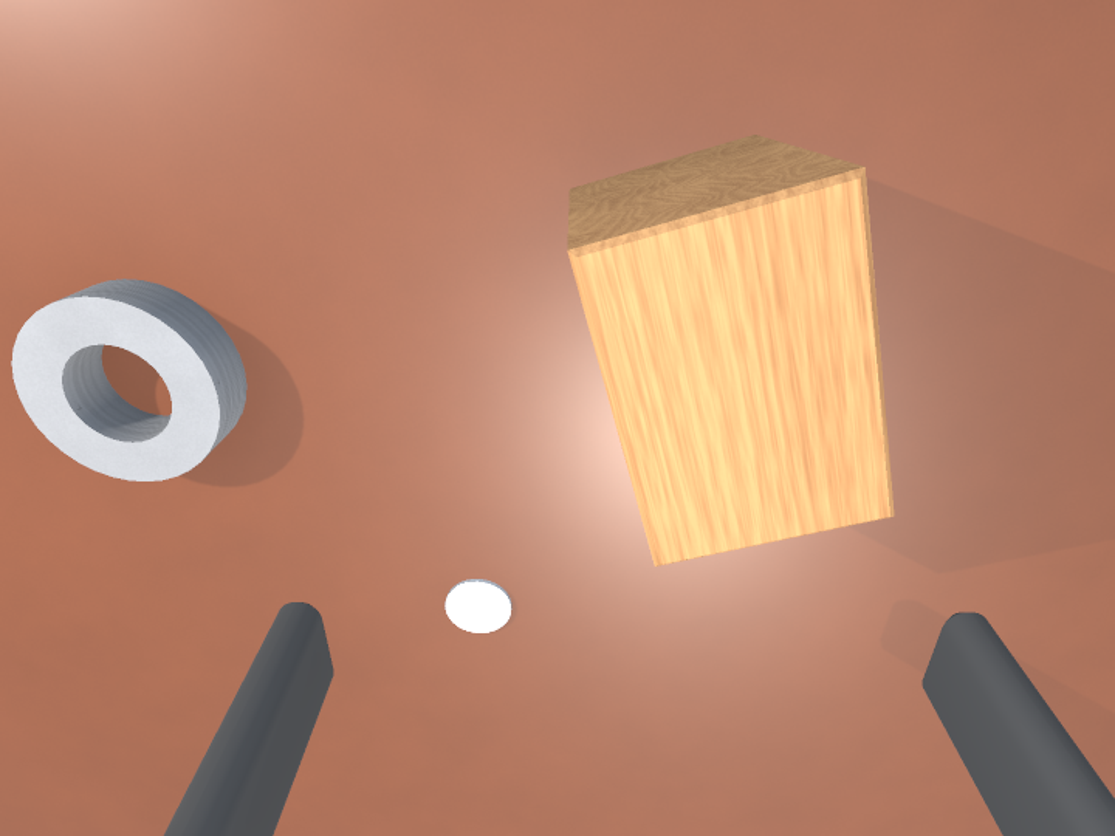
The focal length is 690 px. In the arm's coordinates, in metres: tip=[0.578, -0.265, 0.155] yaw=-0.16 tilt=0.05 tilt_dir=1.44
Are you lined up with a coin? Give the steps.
Coin: at (477, 606)
Where the gripper would land: (601, 372)
Gap right in the picture ≈ -0.044 m
Gap up in the picture ≈ -0.095 m
Picture right, in the arm's axes = (cos(yaw), sin(yaw)) = (cos(-0.16), sin(-0.16)) = (0.987, -0.159)
Picture up, in the arm's axes = (-sin(yaw), cos(yaw)) = (0.159, 0.987)
Move = gap right × picture right + gap up × picture up = -0.044 × (0.987, -0.159) + (-0.095) × (0.159, 0.987) = (-0.059, -0.087) m
Target = tip + move = (0.578, -0.265) + (-0.059, -0.087) = (0.519, -0.352) m
Length of the move = √((-0.059)² + (-0.087)²) = 0.105 m
Lined up (within 0.02 m)? 0.105 ≥ 0.02, so no
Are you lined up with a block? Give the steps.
Block: at (737, 342)
Where the gripper would land: (601, 372)
Gap right in the picture ≈ 0.021 m
Gap up in the picture ≈ 0.039 m
Picture right, in the arm's axes = (cos(yaw), sin(yaw)) = (cos(-0.16), sin(-0.16)) = (0.987, -0.159)
Picture up, in the arm's axes = (-sin(yaw), cos(yaw)) = (0.159, 0.987)
Move = gap right × picture right + gap up × picture up = 0.021 × (0.987, -0.159) + 0.039 × (0.159, 0.987) = (0.027, 0.035) m
Target = tip + move = (0.578, -0.265) + (0.027, 0.035) = (0.605, -0.230) m
Length of the move = √(0.027² + 0.035²) = 0.044 m
Lined up (within 0.02 m)? 0.044 ≥ 0.02, so no
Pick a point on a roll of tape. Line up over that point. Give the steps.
Roll of tape: at (93, 406)
Where the gripper would land: (601, 372)
Gap right in the picture ≈ -0.160 m
Gap up in the picture ≈ -0.009 m
Picture right, in the arm's axes = (cos(yaw), sin(yaw)) = (cos(-0.16), sin(-0.16)) = (0.987, -0.159)
Picture up, in the arm's axes = (-sin(yaw), cos(yaw)) = (0.159, 0.987)
Move = gap right × picture right + gap up × picture up = -0.160 × (0.987, -0.159) + (-0.009) × (0.159, 0.987) = (-0.159, 0.017) m
Target = tip + move = (0.578, -0.265) + (-0.159, 0.017) = (0.419, -0.248) m
Length of the move = √((-0.159)² + 0.017²) = 0.160 m
Already lined up (within 0.02 m)? 0.160 ≥ 0.02, so no
